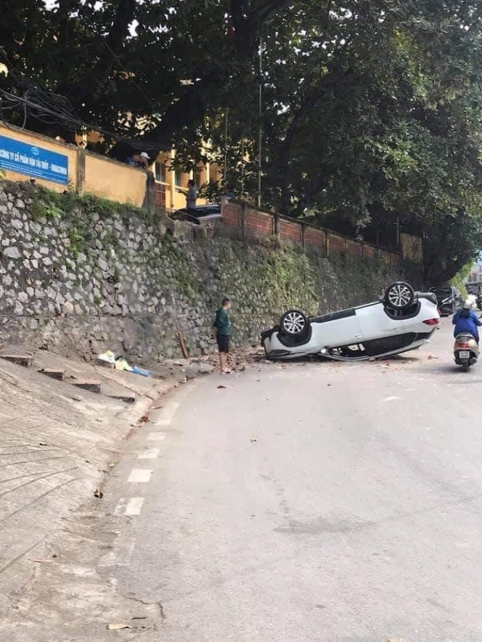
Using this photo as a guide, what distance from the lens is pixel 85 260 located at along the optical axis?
1411 centimetres

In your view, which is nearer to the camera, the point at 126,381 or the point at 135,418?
the point at 135,418

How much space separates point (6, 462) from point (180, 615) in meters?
2.92

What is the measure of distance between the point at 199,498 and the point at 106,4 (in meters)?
17.6

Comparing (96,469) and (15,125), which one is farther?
(15,125)

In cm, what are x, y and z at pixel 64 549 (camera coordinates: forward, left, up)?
(430, 118, -154)

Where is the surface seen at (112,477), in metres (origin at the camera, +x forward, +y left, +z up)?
(6.25, 1.25, -1.53)

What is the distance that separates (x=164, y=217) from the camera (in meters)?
17.6

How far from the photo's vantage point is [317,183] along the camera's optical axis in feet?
88.6

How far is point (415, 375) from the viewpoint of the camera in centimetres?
1339

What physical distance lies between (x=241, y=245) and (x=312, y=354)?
715 centimetres

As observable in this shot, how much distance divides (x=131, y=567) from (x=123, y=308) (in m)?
11.4

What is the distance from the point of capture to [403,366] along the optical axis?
49.8 ft

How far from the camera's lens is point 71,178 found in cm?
1412

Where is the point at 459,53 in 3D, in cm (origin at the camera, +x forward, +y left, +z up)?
(1589, -542, 663)

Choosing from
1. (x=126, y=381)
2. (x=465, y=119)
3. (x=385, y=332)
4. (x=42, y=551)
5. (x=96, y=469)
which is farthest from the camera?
(x=465, y=119)

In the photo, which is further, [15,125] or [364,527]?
[15,125]

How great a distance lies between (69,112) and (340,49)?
10.9 metres

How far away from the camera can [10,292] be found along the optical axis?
38.8 ft

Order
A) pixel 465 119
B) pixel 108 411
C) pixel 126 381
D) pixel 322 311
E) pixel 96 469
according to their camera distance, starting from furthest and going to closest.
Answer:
pixel 322 311 → pixel 465 119 → pixel 126 381 → pixel 108 411 → pixel 96 469

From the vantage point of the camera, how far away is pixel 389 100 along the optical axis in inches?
1028

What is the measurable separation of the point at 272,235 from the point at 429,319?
10211mm

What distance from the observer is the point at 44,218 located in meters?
13.1
